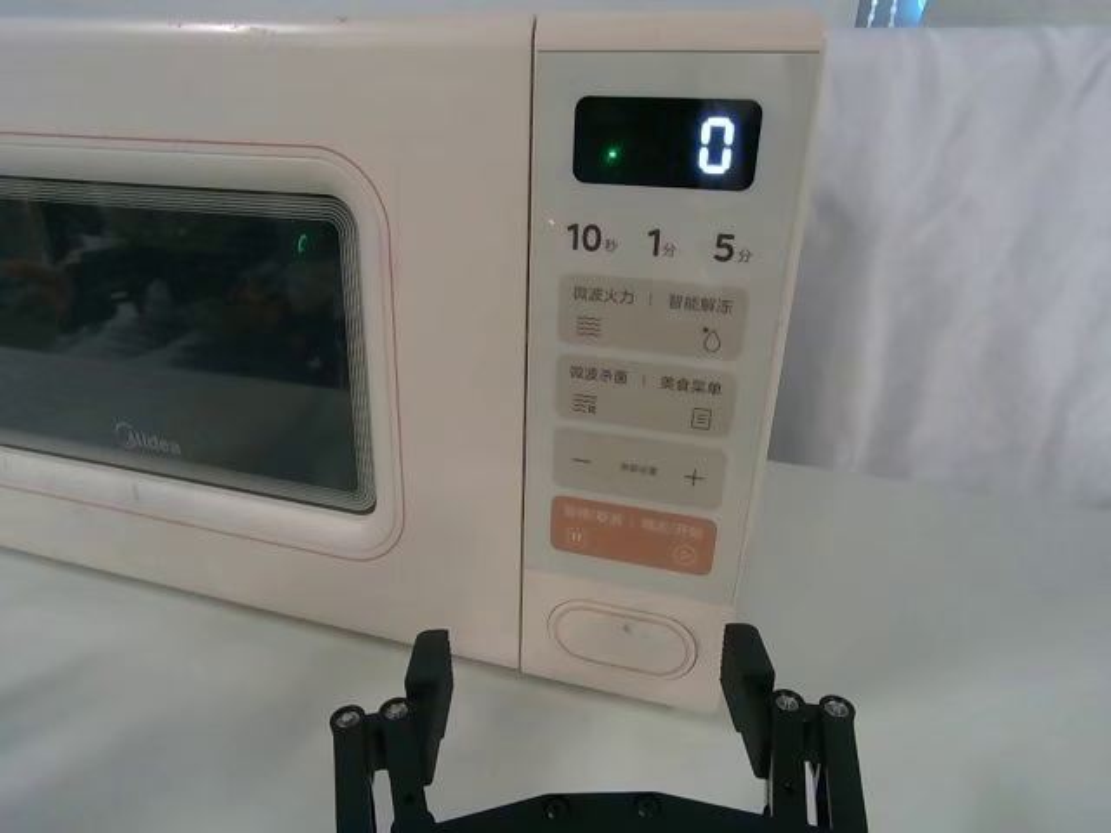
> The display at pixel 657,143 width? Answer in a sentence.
The span of the display at pixel 657,143 from edge to edge is 2.4 centimetres.
